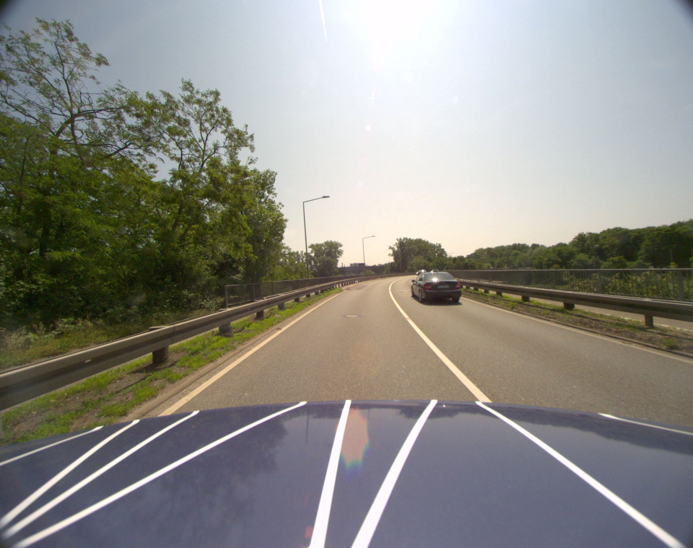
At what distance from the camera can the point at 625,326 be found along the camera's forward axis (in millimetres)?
5943

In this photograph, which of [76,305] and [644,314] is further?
[76,305]

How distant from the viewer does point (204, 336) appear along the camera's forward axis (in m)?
4.89

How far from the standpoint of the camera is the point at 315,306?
12.2 m

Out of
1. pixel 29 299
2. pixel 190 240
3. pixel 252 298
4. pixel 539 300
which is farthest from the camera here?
pixel 252 298

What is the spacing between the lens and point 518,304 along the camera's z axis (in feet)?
31.2

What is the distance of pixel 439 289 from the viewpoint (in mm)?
9772

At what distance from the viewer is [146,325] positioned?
7676 millimetres

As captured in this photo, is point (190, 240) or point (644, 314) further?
point (190, 240)

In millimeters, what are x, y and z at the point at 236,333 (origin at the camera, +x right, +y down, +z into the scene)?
(-2833, 1530, 6597)

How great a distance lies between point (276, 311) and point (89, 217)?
616 centimetres

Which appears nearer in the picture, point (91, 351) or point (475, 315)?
point (91, 351)

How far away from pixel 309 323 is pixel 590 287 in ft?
35.0

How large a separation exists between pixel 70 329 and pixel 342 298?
11476 mm

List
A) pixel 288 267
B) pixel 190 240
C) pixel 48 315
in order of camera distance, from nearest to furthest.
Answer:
pixel 48 315 < pixel 190 240 < pixel 288 267

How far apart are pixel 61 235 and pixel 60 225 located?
1.55 m

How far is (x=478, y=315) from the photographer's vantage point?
8926 millimetres

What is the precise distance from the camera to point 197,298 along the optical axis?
10.6 meters

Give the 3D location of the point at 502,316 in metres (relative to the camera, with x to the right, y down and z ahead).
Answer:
(5.38, 1.45, 8.69)

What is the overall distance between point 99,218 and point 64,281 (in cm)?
210

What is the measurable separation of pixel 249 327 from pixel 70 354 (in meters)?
3.67

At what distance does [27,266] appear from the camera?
5746 millimetres

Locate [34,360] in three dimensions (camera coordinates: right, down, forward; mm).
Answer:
(-6114, 1692, 5027)
